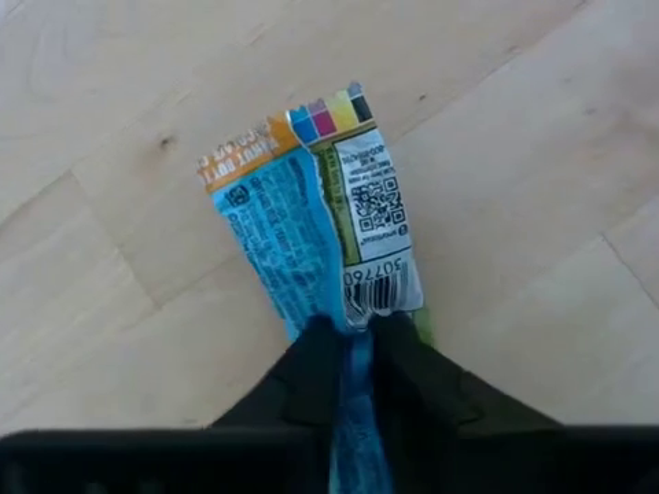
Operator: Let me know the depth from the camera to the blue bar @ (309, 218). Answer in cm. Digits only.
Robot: 9.3
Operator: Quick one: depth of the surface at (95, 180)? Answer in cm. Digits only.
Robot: 13.0
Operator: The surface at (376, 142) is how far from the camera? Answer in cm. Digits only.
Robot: 9.1
